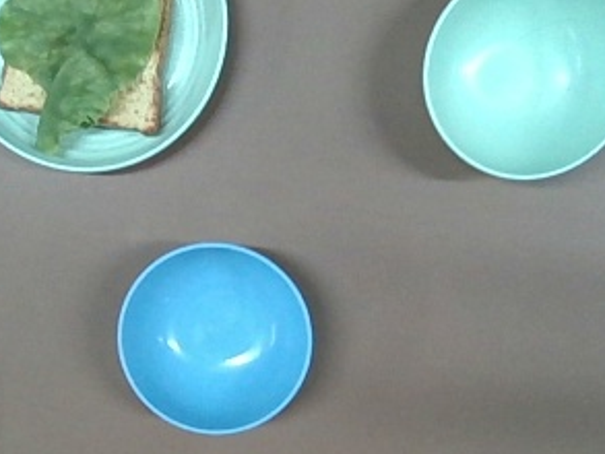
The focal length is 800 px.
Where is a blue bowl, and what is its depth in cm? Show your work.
Pixel: (215, 333)
Edges: (118, 339), (310, 339)
Apparent size = 310 − 118 = 192 px
Physical size ≈ 13.5 cm
Depth = focal length × physical size / apparent size = 800 × 13.5 / 192 = 56.2 cm
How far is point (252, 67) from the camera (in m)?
0.567
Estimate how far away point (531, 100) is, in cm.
55.1
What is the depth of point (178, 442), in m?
0.629
